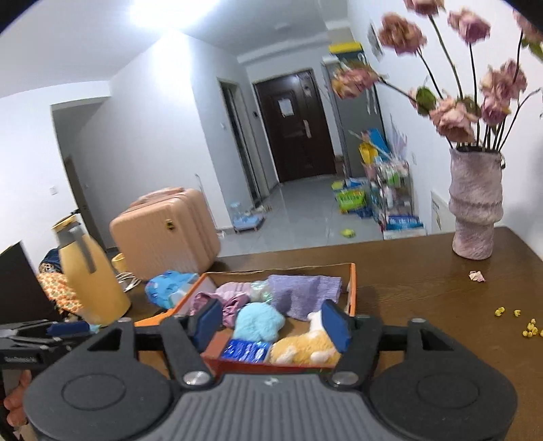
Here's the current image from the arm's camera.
depth at the spot at (226, 169)	10.1 ft
point-to-point distance the spot at (226, 169)–the spot at (469, 262)	9.9 ft
depth of the spot at (243, 52)	11.5 ft
deeper of the spot at (469, 262) and the spot at (232, 61)	The spot at (232, 61)
est. distance the spot at (232, 61) to the spot at (243, 52)	1.0 ft
the spot at (459, 314) z-depth	1.1 ft
